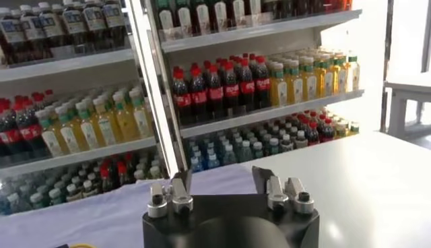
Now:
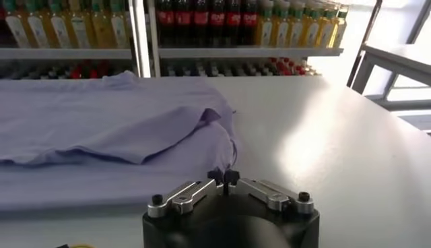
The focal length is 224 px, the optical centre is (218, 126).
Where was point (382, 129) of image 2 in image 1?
out of view
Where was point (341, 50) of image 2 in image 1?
[362, 90]
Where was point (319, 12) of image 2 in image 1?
[329, 62]
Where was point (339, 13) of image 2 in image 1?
[349, 58]
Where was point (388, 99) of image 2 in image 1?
[422, 123]
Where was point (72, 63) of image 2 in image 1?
[100, 158]
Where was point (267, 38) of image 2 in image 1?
[284, 96]
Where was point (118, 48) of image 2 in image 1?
[141, 138]
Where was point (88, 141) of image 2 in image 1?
out of view
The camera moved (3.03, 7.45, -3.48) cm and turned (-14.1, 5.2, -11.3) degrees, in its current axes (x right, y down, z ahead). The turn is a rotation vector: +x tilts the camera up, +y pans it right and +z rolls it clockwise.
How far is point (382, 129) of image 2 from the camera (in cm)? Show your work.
In image 1: out of view, so can't triangulate
Estimated depth ≈ 35.5 cm
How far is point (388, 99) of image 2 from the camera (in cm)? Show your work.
In image 1: (422, 123)
Lens distortion: small
Without the rotation = (422, 123) rotated by (14.1, -5.2, 11.3) degrees = (392, 106)
Parallax in y = 106 − 99 = 7 px, too small to triangulate
Estimated depth ≈ 210.9 cm
